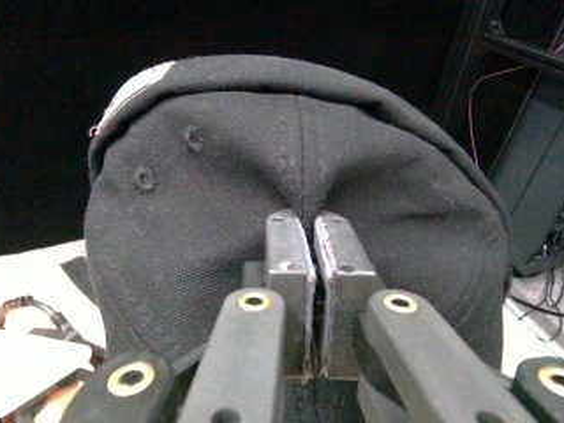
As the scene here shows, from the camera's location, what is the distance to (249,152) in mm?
113

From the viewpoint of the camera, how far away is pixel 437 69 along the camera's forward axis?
1278 millimetres

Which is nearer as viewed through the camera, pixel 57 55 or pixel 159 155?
pixel 159 155

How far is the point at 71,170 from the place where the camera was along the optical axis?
105.3 cm

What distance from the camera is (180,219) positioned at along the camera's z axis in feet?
0.399

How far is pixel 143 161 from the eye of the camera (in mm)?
134

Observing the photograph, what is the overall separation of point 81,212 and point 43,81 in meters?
0.407

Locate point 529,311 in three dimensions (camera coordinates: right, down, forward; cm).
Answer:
(81.4, 32.8, 128.9)

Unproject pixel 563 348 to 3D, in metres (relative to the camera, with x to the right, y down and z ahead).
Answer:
(0.848, 0.413, 1.187)

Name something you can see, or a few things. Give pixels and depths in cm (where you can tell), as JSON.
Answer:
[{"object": "black rack", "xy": [563, 133], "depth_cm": 113.5}, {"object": "black cloth", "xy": [298, 166]}]

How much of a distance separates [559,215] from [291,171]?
1.389 meters

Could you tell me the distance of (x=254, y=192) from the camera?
4.61 inches

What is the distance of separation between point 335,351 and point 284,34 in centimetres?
109.0

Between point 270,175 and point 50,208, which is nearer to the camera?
point 270,175

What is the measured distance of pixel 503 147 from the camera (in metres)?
1.289

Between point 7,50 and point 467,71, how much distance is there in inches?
50.47

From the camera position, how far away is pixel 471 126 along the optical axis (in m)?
1.355

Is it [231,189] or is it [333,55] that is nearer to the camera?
[231,189]
